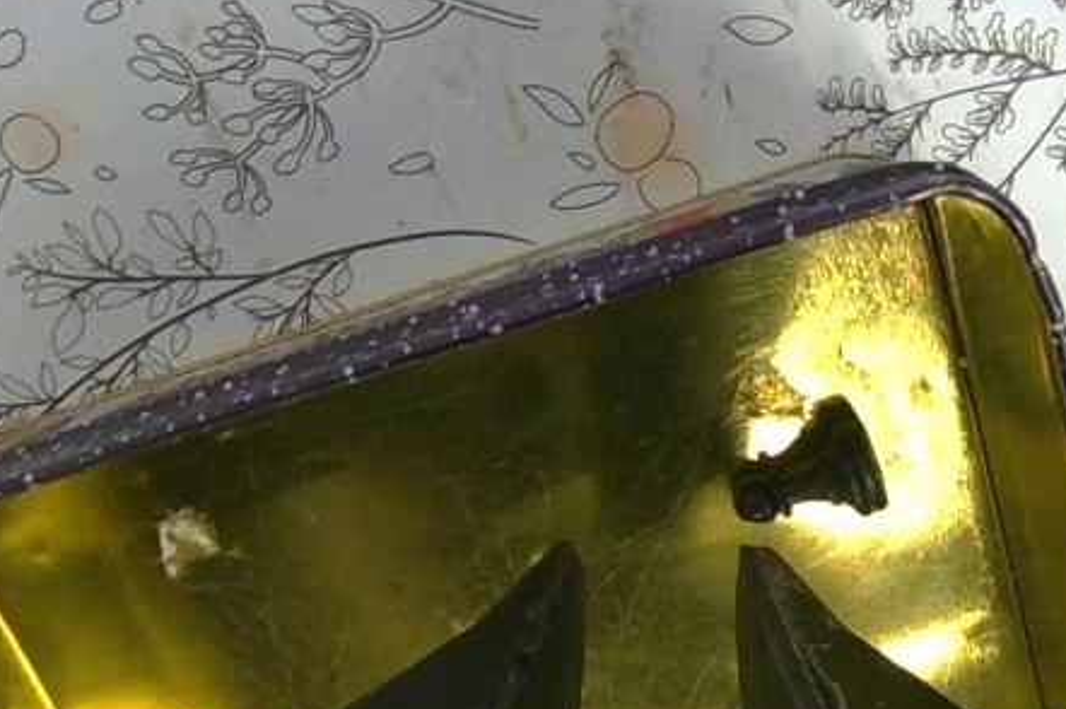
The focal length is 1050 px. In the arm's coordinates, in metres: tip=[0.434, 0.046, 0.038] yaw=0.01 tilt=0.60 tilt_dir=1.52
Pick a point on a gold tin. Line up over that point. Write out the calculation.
Gold tin: pixel (194, 558)
Spot straight below the gripper: (657, 502)
Gap right in the picture: about -0.080 m
Gap up in the picture: about -0.008 m
Picture right, in the arm's axes = (cos(yaw), sin(yaw)) = (cos(0.01), sin(0.01)) = (1.000, 0.010)
Picture up, in the arm's axes = (-sin(yaw), cos(yaw)) = (-0.010, 1.000)
Move = gap right * picture right + gap up * picture up = -0.080 * (1.000, 0.010) + (-0.008) * (-0.010, 1.000) = (-0.080, -0.009) m
Goal = tip + move = (0.434, 0.046) + (-0.080, -0.009) = (0.354, 0.037) m
Distance to move = sqrt((-0.080)^2 + (-0.009)^2) = 0.081 m
Lined up before the move (within 0.02 m)? 0.081 >= 0.02, so no
